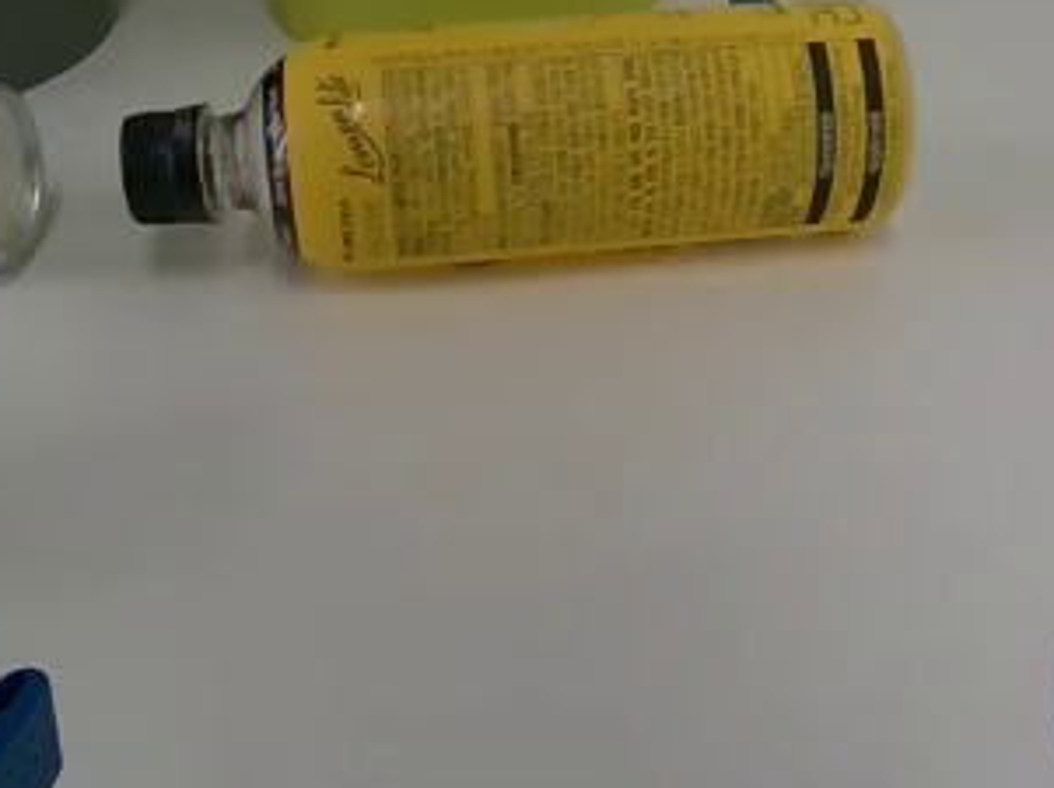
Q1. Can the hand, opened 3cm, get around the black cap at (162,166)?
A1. yes

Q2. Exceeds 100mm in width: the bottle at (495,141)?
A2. no

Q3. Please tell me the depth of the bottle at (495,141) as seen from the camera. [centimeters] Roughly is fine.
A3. Approximately 34cm.

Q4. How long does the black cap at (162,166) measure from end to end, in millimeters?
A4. Around 28mm long.

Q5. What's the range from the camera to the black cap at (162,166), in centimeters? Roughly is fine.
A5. That's 35cm.

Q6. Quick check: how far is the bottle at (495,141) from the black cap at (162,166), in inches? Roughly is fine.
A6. Straight line: 3in.

